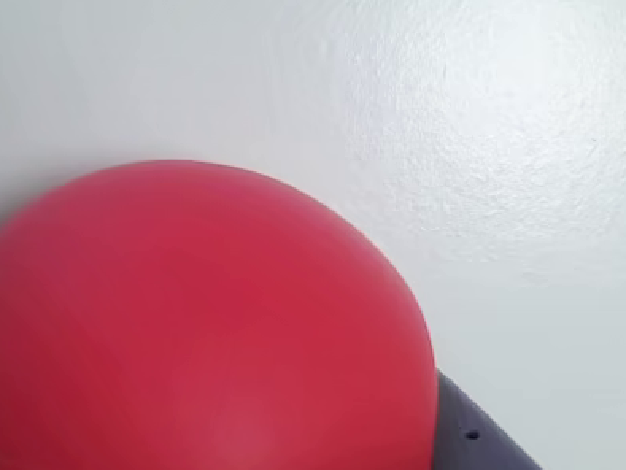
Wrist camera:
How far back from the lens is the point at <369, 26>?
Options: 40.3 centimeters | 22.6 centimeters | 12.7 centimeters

12.7 centimeters

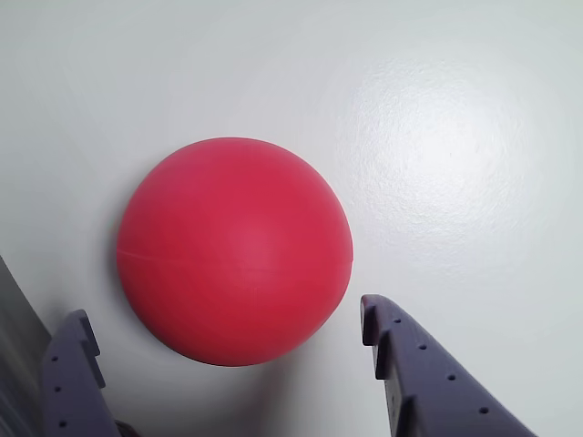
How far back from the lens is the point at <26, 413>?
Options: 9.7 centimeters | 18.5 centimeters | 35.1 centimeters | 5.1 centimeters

9.7 centimeters

